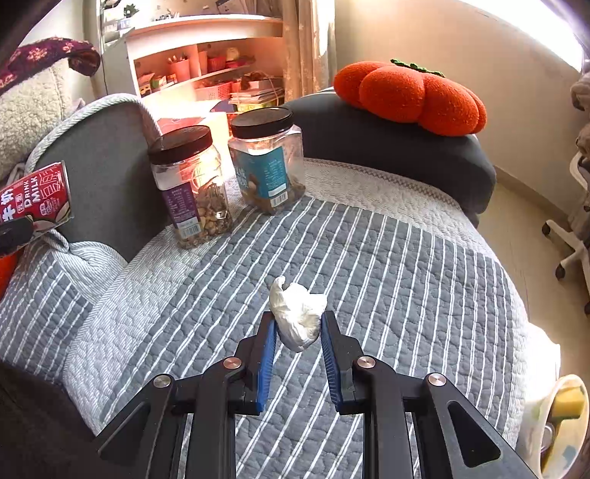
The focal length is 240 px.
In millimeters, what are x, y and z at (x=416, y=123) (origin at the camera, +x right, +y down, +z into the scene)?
(260, -257, 418)

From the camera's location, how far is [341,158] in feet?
1.792

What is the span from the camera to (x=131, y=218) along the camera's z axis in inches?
12.05

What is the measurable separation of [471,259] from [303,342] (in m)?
0.359

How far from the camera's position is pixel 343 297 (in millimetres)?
292

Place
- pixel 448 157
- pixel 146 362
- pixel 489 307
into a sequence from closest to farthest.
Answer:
pixel 146 362, pixel 489 307, pixel 448 157

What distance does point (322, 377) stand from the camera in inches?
8.69

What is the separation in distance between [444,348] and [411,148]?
406 millimetres

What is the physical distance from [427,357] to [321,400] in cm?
13.8

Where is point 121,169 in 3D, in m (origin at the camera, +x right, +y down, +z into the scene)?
(-0.247, -0.105, 0.258)

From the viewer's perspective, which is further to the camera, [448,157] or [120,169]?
[448,157]

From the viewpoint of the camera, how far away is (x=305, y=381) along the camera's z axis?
219 mm

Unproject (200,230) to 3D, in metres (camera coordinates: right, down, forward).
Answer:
(-0.135, -0.015, 0.317)

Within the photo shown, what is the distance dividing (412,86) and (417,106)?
0.045 metres

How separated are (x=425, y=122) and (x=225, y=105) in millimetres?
1262

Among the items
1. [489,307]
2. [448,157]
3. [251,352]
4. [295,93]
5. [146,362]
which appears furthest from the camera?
[295,93]

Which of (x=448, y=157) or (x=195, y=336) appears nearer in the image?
(x=195, y=336)

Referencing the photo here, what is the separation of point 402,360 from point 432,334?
5.8 cm

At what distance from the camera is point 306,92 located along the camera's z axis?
1071mm

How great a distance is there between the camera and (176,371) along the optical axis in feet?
0.729

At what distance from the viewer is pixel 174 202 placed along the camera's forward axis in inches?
10.45

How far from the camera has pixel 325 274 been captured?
12.42 inches

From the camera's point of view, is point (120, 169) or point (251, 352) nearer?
point (251, 352)
